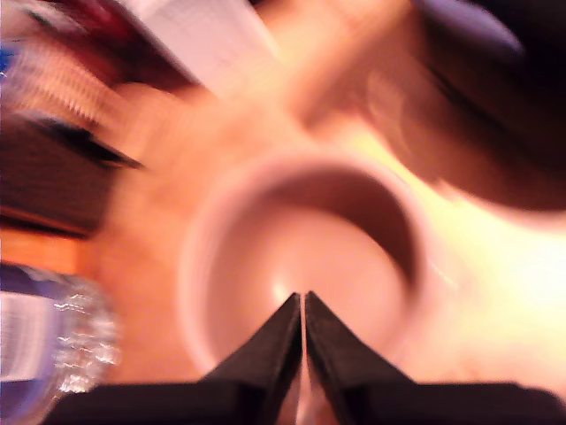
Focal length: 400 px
| sensor-to-pixel [226, 367] distance | 3.4 in |
| sensor-to-pixel [364, 371] distance | 3.2 in |
| sensor-to-pixel [544, 400] distance | 2.1 in |
| sensor-to-pixel [251, 382] distance | 3.1 in |
| sensor-to-pixel [340, 328] distance | 4.1 in |
| sensor-to-pixel [261, 389] distance | 2.9 in |
